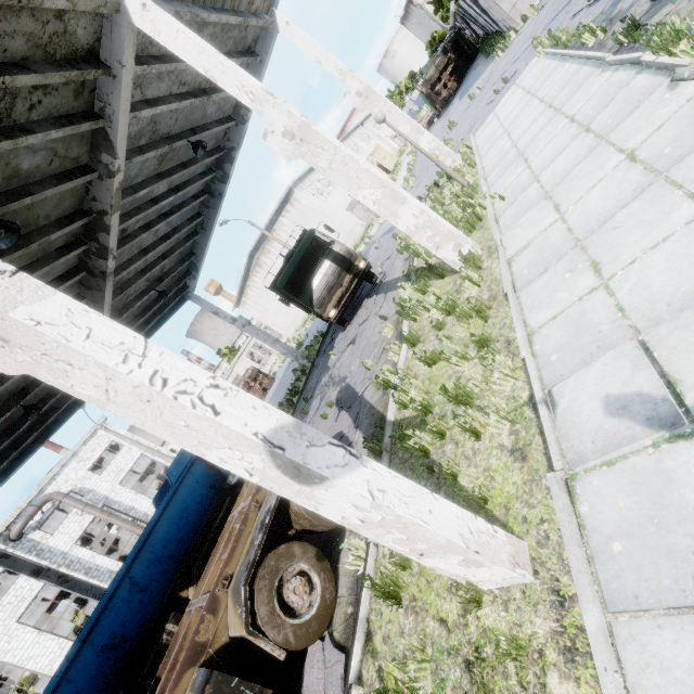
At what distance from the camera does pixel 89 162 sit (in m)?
7.80

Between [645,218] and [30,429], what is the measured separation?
658 inches

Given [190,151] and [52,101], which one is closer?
[52,101]

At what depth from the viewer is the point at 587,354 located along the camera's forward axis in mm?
3545

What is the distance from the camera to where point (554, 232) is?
524cm

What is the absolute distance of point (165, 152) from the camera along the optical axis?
10.5 meters

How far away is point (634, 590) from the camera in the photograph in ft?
7.35

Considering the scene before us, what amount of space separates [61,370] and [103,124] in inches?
295

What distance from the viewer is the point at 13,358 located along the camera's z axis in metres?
2.29

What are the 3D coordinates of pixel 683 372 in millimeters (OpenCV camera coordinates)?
(2539, 192, 2617)

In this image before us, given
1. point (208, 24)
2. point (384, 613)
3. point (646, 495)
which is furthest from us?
point (208, 24)

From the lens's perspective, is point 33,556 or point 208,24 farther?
point 33,556

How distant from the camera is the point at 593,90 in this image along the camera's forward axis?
21.8ft

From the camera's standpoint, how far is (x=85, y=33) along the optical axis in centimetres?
591

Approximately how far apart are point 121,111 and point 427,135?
9269 mm

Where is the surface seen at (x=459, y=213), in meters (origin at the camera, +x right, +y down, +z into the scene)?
(3.20, -3.81, 9.88)

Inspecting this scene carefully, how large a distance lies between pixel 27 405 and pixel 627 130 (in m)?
16.3

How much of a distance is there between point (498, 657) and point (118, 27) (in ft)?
32.8

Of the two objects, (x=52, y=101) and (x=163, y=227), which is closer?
(x=52, y=101)

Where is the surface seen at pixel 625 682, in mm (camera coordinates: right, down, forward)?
(1649, 1989, 2057)

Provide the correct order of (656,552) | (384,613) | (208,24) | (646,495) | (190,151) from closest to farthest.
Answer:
1. (656,552)
2. (646,495)
3. (384,613)
4. (208,24)
5. (190,151)

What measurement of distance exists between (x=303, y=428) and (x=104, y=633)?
842 centimetres

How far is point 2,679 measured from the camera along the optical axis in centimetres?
2998
